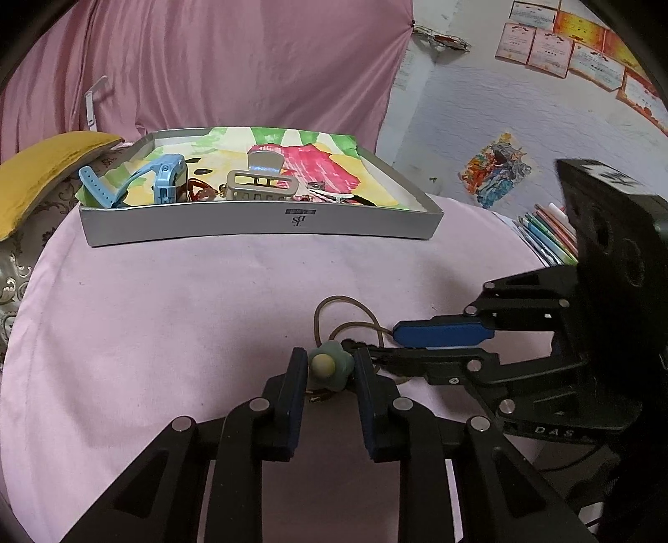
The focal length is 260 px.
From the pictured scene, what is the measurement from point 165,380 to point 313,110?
5.012 ft

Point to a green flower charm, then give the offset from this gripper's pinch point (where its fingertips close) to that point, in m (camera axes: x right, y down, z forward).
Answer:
(328, 366), offset (0.000, -0.001, -0.020)

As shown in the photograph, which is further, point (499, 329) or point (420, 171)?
point (420, 171)

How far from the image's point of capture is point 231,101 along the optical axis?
3.293ft

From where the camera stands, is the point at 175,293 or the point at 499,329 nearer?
the point at 499,329

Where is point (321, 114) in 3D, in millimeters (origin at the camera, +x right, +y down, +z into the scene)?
(-50, -1015, 1233)

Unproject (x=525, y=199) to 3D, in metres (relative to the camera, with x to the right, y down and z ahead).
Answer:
(0.849, -0.397, 0.823)

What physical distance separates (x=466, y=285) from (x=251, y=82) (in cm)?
140.2

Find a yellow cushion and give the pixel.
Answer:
(46, 167)

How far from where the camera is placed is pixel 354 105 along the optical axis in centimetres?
123.8

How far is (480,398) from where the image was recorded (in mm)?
93

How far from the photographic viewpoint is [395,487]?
10.2 cm

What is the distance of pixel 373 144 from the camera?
4.818 ft

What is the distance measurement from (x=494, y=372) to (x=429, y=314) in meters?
0.115

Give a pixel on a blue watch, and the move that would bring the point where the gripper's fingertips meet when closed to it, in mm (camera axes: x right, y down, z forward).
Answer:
(161, 180), offset (-124, -116, 17)

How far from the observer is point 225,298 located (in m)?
0.162

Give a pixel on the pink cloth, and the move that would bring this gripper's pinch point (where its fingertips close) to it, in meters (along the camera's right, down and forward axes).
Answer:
(175, 318), offset (-0.097, -0.017, 0.010)

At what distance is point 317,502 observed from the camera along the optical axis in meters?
0.092

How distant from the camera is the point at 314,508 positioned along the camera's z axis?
0.295ft

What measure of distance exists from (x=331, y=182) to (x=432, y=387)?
0.283m

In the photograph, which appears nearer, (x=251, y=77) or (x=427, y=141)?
(x=251, y=77)

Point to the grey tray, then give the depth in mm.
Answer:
(259, 224), 206 mm
